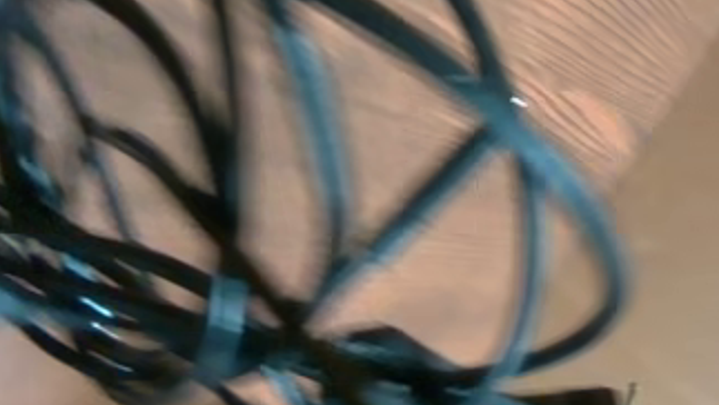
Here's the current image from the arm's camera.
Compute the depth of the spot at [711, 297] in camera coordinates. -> 79.3 cm
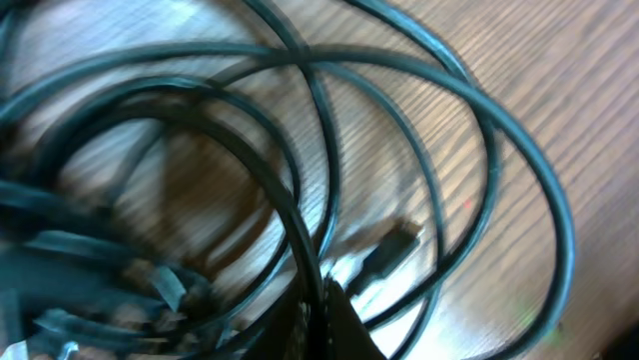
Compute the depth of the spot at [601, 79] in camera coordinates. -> 15.1 cm
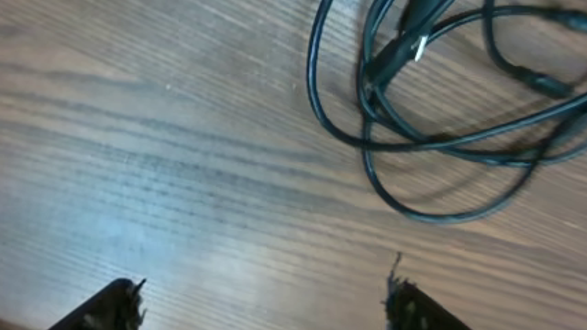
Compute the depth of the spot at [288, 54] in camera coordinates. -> 23.7 cm
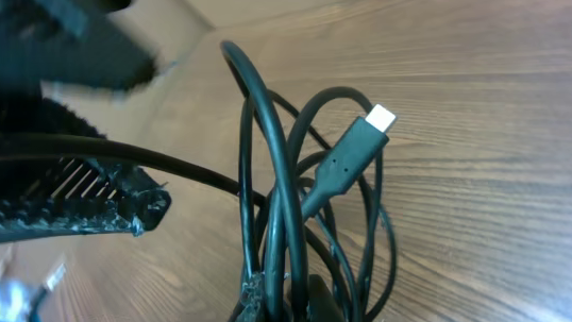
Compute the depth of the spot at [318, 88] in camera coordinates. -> 53.5 cm
